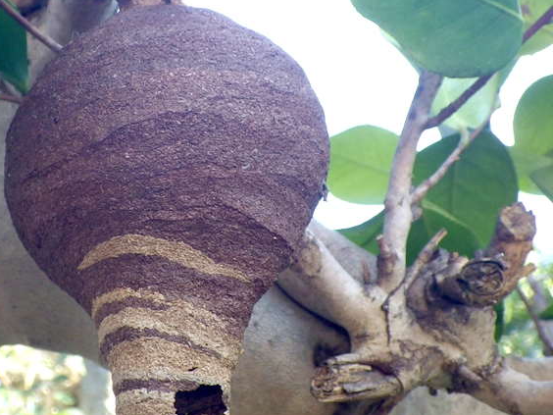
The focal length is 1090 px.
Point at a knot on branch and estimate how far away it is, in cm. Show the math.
Position in the image: (477, 283)
Edge pixels: (438, 288), (506, 278)
Span in pixels = sqrt((506 - 438)^2 + (288 - 278)^2) = 69 px
Actual span: about 1.8 cm
Depth = focal length * actual span / span in pixels = 1090 * 1.8 / 69 = 28.4 cm
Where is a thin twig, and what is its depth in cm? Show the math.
Position in the image: (403, 184)
Edge pixels: (385, 288), (425, 71)
Span in pixels = sqrt((425 - 385)^2 + (288 - 71)^2) = 221 px
Actual span: about 6.5 cm
Depth = focal length * actual span / span in pixels = 1090 * 6.5 / 221 = 32.1 cm
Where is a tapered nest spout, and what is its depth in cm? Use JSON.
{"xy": [166, 367], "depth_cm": 23.9}
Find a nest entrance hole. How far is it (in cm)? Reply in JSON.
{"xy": [199, 413], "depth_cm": 24.3}
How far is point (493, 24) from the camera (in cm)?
31.1
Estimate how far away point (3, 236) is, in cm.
33.4
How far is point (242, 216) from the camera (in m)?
0.249
